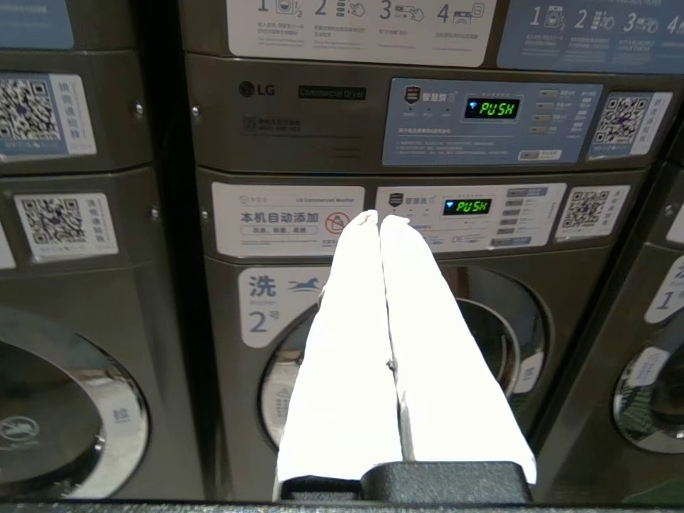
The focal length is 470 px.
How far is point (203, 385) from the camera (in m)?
0.86
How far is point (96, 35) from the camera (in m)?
0.47
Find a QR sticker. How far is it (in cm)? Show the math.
Pixel: (17, 97)
Edges: (21, 78), (21, 140)
Size in the image = 140 - 78 = 62 px
True size ~ 6.5 cm
Distance from the camera = focal length * true size / size in the image = 470 * 6.5 / 62 = 49.3 cm
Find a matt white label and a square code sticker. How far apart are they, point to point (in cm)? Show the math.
Matt white label: pixel (432, 33), depth ~ 50.5 cm
Square code sticker: pixel (68, 223), depth ~ 57.2 cm
Gap across the image ~ 47.9 cm
Depth gap = 57.2 - 50.5 = 6.7 cm
Distance = sqrt(gap across the image**2 + depth gap**2) = sqrt(47.9**2 + 6.7**2) = 48.4 cm
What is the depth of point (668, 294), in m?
0.80
